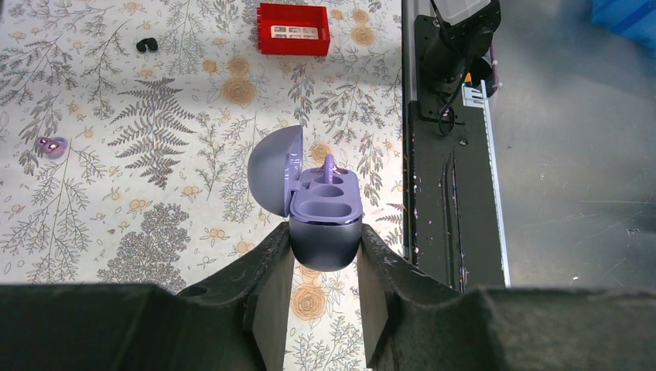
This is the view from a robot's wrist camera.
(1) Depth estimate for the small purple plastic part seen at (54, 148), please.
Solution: 375 mm
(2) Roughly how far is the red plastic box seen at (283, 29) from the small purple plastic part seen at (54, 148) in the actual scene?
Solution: 335 mm
